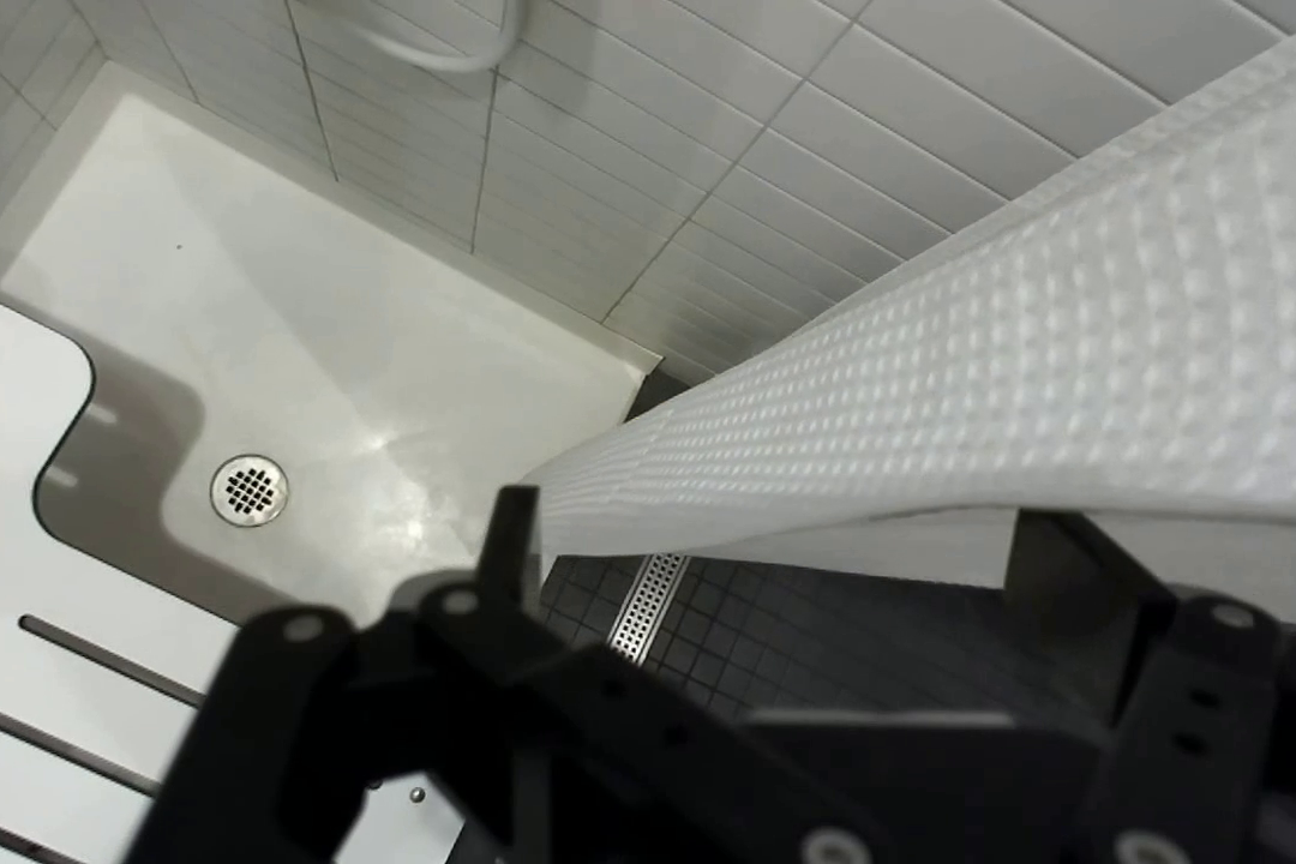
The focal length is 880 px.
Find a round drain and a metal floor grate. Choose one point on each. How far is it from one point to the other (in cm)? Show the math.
Round drain: at (249, 490), depth ~ 151.2 cm
Metal floor grate: at (648, 607), depth ~ 153.1 cm
Difference in the image plane ~ 71.6 cm
Depth difference = 153.1 - 151.2 = 1.9 cm
Total distance = sqrt(difference in the image plane**2 + depth difference**2) = sqrt(71.6**2 + 1.9**2) = 71.6 cm
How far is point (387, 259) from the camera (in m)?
1.602
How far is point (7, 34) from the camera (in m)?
1.171
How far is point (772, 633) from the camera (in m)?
1.574
